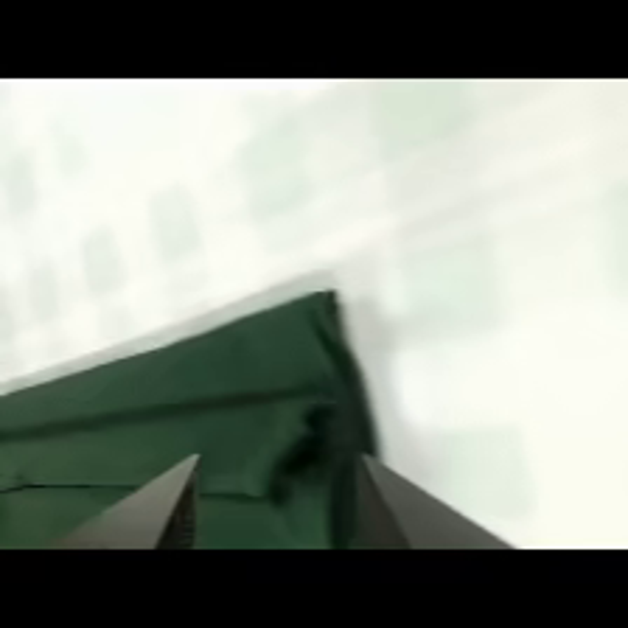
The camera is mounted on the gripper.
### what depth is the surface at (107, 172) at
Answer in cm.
approx. 39.0 centimeters

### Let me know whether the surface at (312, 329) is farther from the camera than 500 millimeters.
no

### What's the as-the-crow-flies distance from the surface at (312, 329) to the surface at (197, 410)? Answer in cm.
approx. 8.3 centimeters

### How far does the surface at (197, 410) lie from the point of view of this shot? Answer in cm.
approx. 33.9 centimeters

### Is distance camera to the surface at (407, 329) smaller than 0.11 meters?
no

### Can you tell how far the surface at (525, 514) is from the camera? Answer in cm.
approx. 26.3 centimeters

